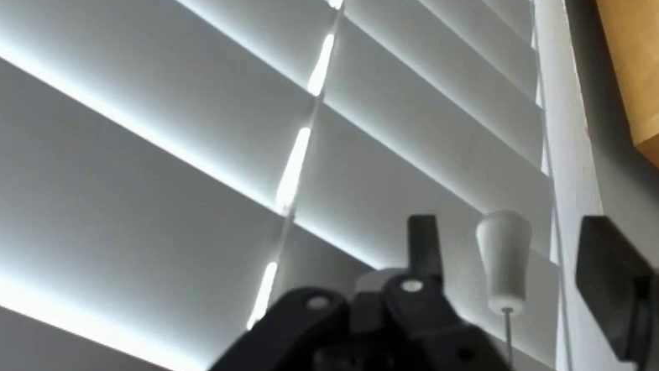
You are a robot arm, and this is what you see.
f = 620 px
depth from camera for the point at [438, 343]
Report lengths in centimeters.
9.7 cm.
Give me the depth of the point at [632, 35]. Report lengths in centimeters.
59.3 cm.
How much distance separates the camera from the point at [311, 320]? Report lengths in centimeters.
11.2 cm.
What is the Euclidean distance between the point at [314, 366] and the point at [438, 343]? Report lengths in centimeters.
2.4 cm.
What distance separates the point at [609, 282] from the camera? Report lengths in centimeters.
13.9 cm.
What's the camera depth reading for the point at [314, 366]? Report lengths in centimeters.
10.9 cm.
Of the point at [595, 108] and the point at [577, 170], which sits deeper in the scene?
The point at [595, 108].
